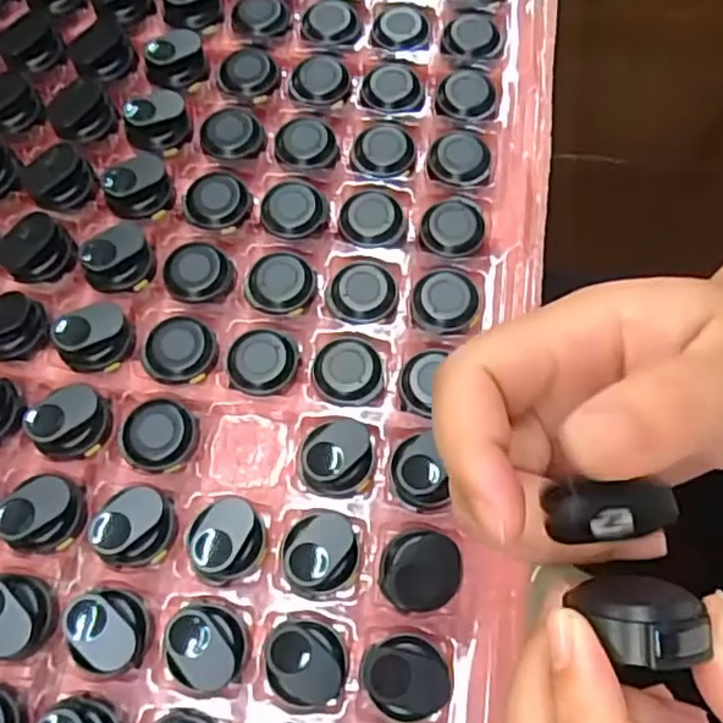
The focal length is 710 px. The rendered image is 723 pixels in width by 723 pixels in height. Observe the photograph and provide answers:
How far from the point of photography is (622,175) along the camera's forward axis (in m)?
0.721

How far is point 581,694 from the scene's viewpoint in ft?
0.465

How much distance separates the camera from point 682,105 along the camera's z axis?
0.644 meters

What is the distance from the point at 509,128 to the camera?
342 millimetres

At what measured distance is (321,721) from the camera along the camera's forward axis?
24.8 cm

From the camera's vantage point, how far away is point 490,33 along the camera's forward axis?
0.359m

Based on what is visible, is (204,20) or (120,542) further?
(204,20)

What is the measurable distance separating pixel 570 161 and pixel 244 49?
0.462m

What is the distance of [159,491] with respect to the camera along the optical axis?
0.907 ft

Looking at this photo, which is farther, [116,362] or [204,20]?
[204,20]

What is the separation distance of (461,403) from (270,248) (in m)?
0.176

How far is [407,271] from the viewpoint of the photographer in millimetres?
313

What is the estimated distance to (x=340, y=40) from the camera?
358 millimetres

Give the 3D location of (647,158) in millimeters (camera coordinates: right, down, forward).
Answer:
(283, -201, 702)

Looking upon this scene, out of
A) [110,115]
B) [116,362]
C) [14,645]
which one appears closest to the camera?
[14,645]

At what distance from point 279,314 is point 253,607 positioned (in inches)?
4.69

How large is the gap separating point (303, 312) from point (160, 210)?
8.5 centimetres

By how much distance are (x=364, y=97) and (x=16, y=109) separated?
16.8cm

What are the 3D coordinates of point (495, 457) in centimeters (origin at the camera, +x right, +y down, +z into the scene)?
(3.0, 2.1, 15.7)

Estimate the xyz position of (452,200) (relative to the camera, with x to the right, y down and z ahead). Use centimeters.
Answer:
(4.1, -7.3, 32.1)

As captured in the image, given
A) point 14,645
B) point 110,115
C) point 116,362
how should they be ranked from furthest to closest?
point 110,115 > point 116,362 > point 14,645

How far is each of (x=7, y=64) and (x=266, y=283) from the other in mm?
177

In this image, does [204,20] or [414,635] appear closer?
[414,635]
